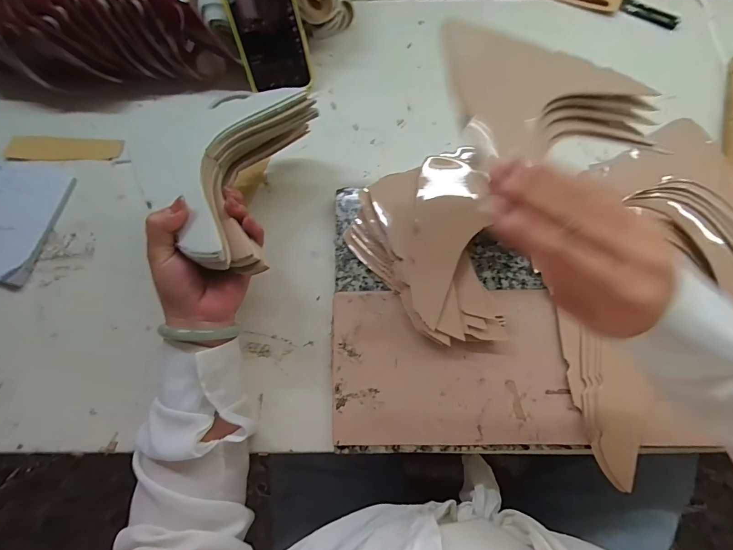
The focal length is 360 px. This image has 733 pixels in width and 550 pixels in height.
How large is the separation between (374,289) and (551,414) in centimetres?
20.6

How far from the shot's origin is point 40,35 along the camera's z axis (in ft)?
1.314

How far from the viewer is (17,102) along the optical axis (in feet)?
1.435

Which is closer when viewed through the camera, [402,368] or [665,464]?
[402,368]

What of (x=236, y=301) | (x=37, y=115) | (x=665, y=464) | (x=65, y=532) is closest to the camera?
(x=236, y=301)

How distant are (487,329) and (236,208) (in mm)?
258

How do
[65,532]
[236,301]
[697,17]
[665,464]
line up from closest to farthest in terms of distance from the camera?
[236,301], [665,464], [697,17], [65,532]

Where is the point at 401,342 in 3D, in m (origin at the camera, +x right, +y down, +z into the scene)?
(0.035, 0.067, 0.360)

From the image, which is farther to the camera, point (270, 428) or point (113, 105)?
point (113, 105)

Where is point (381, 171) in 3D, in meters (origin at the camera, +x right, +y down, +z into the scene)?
(0.018, -0.128, 0.447)

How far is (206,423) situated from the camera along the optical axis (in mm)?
308

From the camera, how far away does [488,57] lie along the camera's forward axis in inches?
10.45

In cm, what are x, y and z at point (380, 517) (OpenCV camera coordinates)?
(1.1, 19.8, 29.5)

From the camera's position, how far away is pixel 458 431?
33.6cm

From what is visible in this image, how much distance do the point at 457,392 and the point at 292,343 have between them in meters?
0.179

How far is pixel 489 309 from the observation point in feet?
1.151

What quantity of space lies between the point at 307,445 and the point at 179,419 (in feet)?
0.411

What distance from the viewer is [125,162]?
0.469 m

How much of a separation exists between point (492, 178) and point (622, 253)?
0.076 metres

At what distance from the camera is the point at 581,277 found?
0.611ft

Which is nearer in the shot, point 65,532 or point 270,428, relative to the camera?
point 270,428

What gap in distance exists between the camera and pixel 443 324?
0.341m

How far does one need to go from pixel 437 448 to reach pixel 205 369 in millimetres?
219
